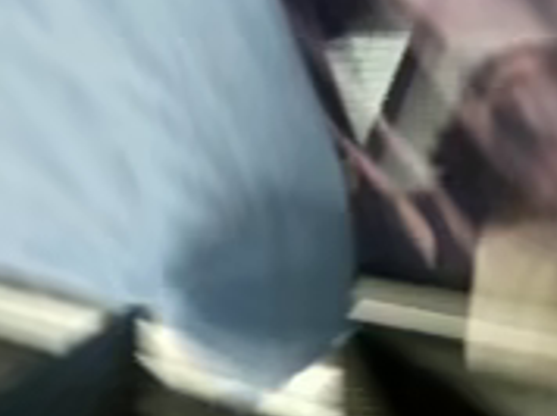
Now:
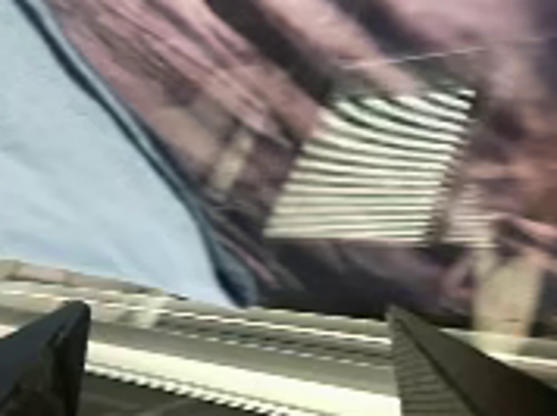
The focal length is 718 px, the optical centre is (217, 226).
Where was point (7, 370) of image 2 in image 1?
on the gripper
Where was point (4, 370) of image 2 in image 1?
on the gripper
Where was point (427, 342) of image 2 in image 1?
on the gripper
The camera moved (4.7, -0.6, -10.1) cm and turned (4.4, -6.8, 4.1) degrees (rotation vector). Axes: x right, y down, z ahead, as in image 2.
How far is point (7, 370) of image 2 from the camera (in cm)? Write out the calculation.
Same point in image 1: it moves with the camera, so can't triangulate
Estimated depth ≈ 14.5 cm
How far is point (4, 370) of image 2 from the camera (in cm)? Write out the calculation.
Same point in image 1: it moves with the camera, so can't triangulate
Estimated depth ≈ 14.4 cm
